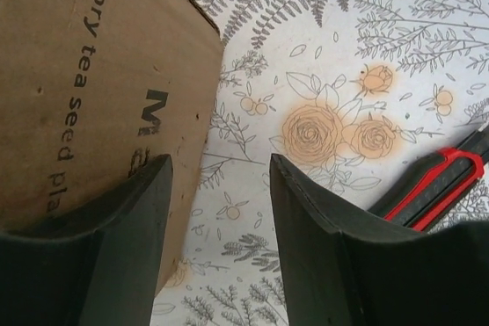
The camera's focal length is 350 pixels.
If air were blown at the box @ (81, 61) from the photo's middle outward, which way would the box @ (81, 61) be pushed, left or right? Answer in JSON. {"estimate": "left"}
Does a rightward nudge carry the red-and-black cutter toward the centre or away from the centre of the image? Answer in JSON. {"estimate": "away from the centre"}
